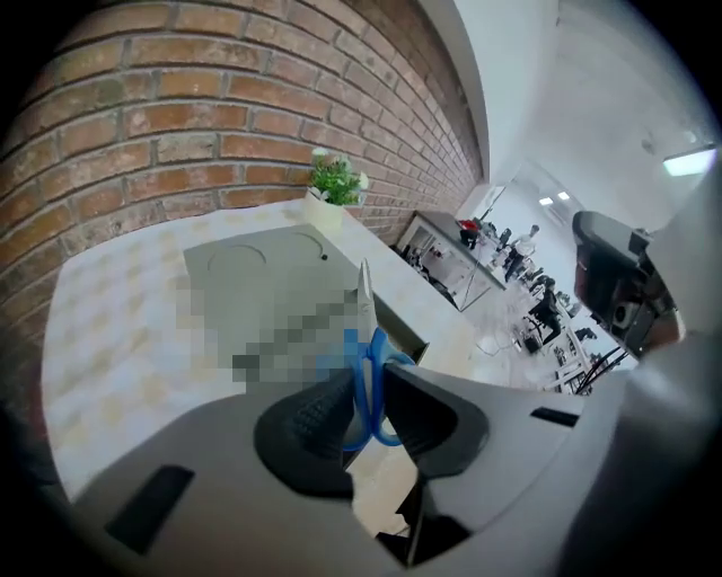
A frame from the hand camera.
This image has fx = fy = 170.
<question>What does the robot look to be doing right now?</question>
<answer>It seems to be picking up or moving a pair of scissors over a table, though the end goal isn't clear.</answer>
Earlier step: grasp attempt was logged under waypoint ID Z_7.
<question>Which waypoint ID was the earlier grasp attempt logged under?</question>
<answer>The earlier grasp attempt was logged under waypoint ID Z_7.</answer>
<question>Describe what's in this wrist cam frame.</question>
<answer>A gripper with dark fingertips is at a pair of scissors over a table with a checked cloth, a grey flat panel and a potted plant by a brick wall, with people and desks in a bright room behind and part of the view pixelated.</answer>
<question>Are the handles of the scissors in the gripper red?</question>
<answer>No, the scissors' handles are blue.</answer>
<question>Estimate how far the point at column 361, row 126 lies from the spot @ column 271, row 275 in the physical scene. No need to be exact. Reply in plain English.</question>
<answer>The vector from the spot @ column 271, row 275 to the point at column 361, row 126 has a length of 20 in.</answer>
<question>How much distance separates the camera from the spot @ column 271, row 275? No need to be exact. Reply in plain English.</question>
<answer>The spot @ column 271, row 275 has a depth from the camera of 9 in.</answer>
